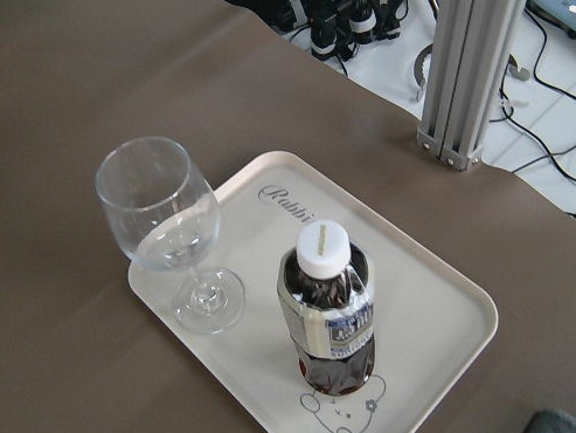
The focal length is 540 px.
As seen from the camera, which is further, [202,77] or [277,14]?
[277,14]

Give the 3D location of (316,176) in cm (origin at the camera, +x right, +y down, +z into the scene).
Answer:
(3.0, -4.3, 58.1)

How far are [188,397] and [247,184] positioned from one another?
0.754ft

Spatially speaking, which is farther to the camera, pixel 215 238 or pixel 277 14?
pixel 277 14

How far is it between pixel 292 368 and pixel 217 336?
0.076 metres

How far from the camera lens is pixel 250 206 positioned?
1.886ft

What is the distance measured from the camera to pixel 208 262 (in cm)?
54.2

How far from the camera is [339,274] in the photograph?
31.4 centimetres

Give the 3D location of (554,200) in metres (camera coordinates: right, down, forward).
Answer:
(0.329, -0.020, 0.653)

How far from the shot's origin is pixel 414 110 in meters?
0.764

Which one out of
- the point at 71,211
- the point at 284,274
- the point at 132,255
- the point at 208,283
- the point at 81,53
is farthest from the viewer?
the point at 81,53

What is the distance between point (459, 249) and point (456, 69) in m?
0.170

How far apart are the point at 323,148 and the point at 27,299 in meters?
0.342

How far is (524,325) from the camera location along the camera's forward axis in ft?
1.542

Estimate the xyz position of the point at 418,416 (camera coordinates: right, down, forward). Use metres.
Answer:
(0.107, 0.164, 0.438)

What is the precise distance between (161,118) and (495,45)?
0.398m

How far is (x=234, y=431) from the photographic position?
1.481ft

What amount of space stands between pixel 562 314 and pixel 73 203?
51.1 cm

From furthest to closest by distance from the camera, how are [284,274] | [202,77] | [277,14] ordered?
[277,14] → [202,77] → [284,274]

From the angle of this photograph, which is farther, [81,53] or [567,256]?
[81,53]

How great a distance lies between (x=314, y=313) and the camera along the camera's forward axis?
32.5 centimetres

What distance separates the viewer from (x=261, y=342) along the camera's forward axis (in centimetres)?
49.0

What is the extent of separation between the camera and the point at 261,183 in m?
0.591
